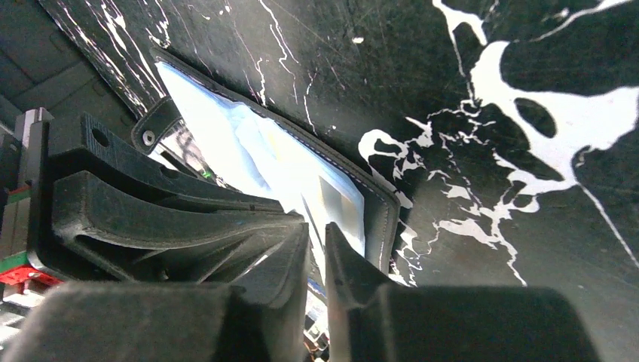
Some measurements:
Query: Say how far point (607, 185) is from point (50, 170). Use millimeters. A rough figure will do.
Result: roughly 148 millimeters
Query: For my depth test, please say which of point (607, 185) and point (417, 160) is the farther object.
Result: point (417, 160)
Query: point (172, 94) or point (50, 170) nearer to camera
Result: point (50, 170)
Query: does point (569, 200) sit closer to the lens than point (303, 125) does
Return a boolean.
Result: true
Query: What's the distance to point (580, 262) from the camera position in millimeters? A rough figure will do.
Result: roughly 81 millimeters
